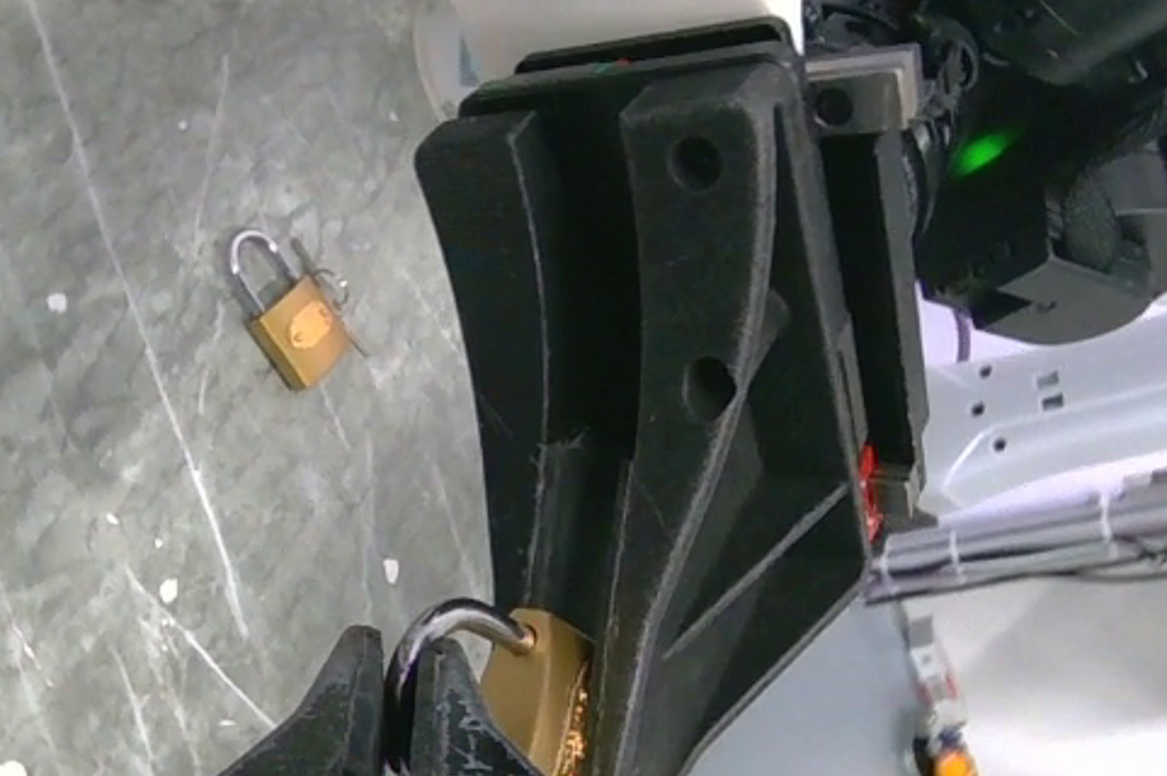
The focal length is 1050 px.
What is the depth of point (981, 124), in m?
0.244
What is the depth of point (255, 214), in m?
0.398
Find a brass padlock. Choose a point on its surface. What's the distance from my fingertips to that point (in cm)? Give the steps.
Where the fingertips would meet: pixel (415, 653), depth ≈ 14.9 cm
Brass padlock: pixel (299, 331), depth ≈ 38.6 cm
Forward = object depth − fingertip depth = 38.6 − 14.9 = 23.7 cm
Right of the fingertips ≈ -5.2 cm
Down from the fingertips ≈ -9.1 cm
Straight-line distance = √(forward² + right² + down²) = √(23.7² + (-5.2)² + (-9.1)²) = 25.9 cm
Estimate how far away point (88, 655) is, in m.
0.304
